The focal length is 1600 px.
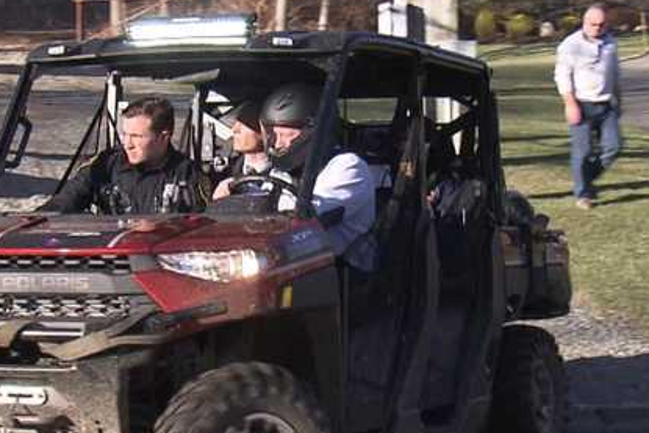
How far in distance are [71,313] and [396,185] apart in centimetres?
185

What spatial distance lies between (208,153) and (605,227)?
7853 millimetres

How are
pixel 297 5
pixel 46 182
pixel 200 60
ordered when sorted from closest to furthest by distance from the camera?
1. pixel 200 60
2. pixel 46 182
3. pixel 297 5

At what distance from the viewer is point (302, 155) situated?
6595 millimetres

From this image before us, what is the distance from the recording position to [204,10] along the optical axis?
4178cm

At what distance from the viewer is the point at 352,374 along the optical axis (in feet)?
21.7

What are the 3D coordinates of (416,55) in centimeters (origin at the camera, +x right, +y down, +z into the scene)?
(42, -73, 726)

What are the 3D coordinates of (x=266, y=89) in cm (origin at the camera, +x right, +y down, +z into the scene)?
(-26, -58, 731)

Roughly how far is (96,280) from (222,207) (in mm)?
896

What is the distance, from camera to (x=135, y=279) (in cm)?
575

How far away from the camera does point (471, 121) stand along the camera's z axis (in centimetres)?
825

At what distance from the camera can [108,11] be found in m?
42.5

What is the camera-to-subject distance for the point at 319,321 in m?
6.20

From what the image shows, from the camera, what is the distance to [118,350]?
5654mm

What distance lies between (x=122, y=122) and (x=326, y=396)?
1637 mm

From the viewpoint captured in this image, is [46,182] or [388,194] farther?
[46,182]

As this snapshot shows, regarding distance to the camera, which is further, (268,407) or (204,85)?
(204,85)

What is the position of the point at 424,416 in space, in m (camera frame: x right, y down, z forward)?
(0.45, 0.91, 7.29)

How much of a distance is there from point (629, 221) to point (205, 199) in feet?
29.8

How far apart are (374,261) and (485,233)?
120 centimetres

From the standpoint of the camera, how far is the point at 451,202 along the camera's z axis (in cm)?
769

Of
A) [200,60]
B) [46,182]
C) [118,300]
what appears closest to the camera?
[118,300]

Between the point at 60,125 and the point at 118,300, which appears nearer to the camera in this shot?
the point at 118,300
